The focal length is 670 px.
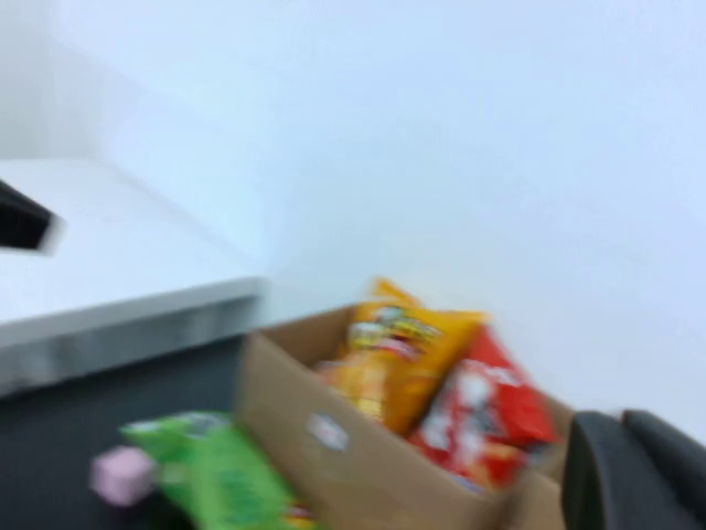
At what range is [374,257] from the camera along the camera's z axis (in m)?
0.83

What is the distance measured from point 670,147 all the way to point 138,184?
93.4cm

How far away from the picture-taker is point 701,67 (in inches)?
22.44

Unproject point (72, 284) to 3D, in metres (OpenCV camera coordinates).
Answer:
(-0.378, 0.004, 0.915)

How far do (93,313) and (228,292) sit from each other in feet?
0.67

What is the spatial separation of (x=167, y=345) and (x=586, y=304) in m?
0.66

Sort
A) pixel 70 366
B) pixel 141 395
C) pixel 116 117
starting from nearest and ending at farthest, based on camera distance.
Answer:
pixel 141 395 < pixel 70 366 < pixel 116 117

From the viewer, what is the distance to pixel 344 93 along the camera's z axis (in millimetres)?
821

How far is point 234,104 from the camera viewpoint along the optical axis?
3.160 ft

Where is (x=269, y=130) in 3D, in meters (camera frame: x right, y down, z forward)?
(-0.112, -0.208, 0.925)

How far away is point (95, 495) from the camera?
60.7 centimetres

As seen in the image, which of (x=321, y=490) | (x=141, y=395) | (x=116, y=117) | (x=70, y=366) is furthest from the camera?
(x=116, y=117)

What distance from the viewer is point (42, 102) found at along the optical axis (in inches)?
53.55

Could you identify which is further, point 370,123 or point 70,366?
point 70,366

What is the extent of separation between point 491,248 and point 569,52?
0.21 meters

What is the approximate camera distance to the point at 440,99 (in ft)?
2.41

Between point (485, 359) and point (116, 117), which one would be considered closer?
point (485, 359)

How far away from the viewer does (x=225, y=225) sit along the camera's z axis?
3.392ft

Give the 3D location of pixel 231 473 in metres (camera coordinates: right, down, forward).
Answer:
(-0.111, 0.178, 0.624)

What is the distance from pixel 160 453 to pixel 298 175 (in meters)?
0.43

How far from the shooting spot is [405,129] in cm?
77.2

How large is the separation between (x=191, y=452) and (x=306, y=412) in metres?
0.11

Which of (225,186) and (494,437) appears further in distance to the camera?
(225,186)
